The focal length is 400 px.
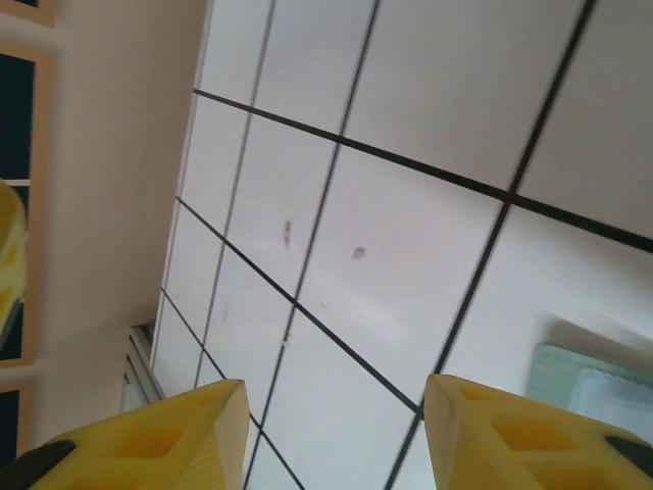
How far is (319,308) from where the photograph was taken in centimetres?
23.0

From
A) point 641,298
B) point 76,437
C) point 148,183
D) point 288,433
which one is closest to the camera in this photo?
point 76,437

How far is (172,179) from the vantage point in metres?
0.43

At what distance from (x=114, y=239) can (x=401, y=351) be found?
1.190 feet

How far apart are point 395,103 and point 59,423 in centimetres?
55.2

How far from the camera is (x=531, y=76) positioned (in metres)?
0.14

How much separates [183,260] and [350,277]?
0.22 meters

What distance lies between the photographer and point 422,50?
0.18 m

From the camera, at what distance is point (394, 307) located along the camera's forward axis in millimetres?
190

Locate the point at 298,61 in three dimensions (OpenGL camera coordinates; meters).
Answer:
(-0.017, 0.114, -0.244)

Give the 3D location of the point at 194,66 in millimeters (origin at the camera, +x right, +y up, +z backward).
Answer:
(-119, 165, -362)

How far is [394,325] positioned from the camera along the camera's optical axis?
0.19 metres

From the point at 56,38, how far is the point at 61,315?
27.7 cm

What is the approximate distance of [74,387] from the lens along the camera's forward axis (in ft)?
1.59

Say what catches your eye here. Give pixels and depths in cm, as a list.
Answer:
- holder (597, 383): 12.8 cm

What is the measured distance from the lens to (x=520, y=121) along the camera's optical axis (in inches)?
5.71

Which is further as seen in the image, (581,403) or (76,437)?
(581,403)
